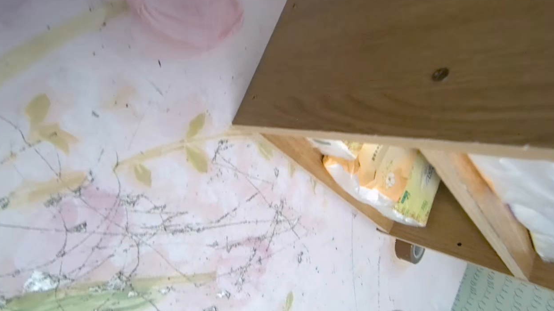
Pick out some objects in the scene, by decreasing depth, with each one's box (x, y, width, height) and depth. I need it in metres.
- yellow plastic package: [324, 144, 116, 82]; 0.344 m
- white plastic package: [308, 138, 55, 23]; 0.285 m

